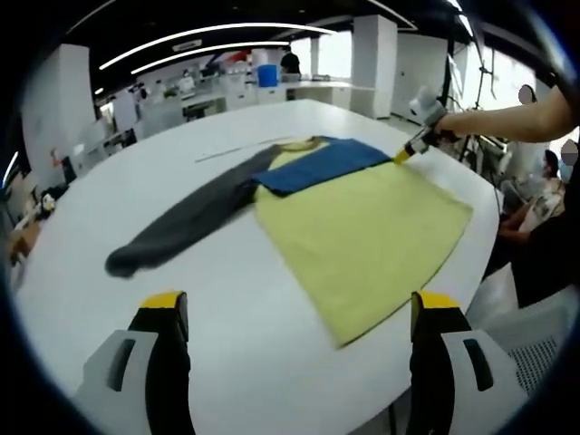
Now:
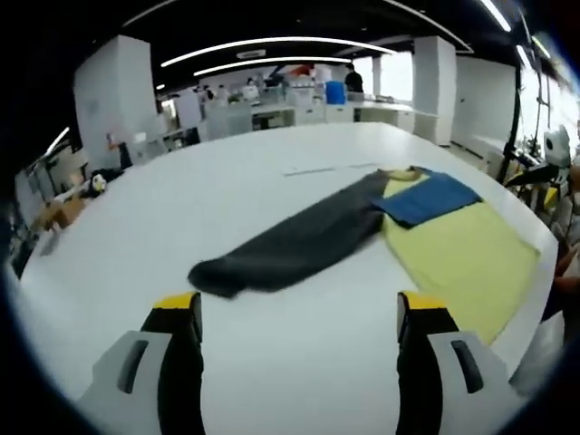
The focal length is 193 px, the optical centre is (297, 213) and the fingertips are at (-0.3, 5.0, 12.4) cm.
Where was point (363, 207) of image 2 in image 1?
[242, 183]
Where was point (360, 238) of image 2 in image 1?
[229, 212]
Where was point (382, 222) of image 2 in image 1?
[254, 194]
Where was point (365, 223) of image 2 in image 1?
[236, 197]
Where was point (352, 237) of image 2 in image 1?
[222, 212]
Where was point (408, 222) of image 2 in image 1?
[281, 190]
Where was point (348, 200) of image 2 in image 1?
[228, 178]
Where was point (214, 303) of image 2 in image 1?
[119, 284]
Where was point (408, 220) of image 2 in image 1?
[282, 188]
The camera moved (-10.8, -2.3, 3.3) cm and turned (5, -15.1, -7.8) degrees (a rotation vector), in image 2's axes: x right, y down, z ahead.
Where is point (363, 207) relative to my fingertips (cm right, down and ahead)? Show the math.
Match in image 1: (242, 183)
Lens distortion: too large to triangulate
Estimated depth ≈ 31.8 cm
Right of the camera ≈ 11.4 cm
Down from the camera ≈ -0.9 cm
From the fingertips = (right, down, depth) - fingertips = (11.4, -0.9, 31.8) - (-0.3, 5.0, 12.4) = (11.7, -5.9, 19.4) cm
Would closing now pinch that exact spot? no
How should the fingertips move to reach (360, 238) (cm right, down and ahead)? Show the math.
Match in image 1: (229, 212)
Lens distortion: small
With the camera's turn undone = (229, 212) rotated by (-5, 15.1, 7.8) degrees = (282, 223)
Disparity in x = 282 - 360 = -78 px
Pixels from centre = 282 - 297 = -15 px
Depth = (focal length · move right - pixels from centre · move ahead) / disparity = (193 · (-10.8) - (-15) · 3.3) / (-78) = (-2084.4 - (-49.5)) / (-78) = -2034.9 / (-78) = 26.1 cm
Right of the camera ≈ 8.8 cm
Down from the camera ≈ 3.6 cm
From the fingertips = (right, down, depth) - fingertips = (8.8, 3.6, 26.1) - (-0.3, 5.0, 12.4) = (9.1, -1.4, 13.7) cm
Would closing now pinch that exact spot? no
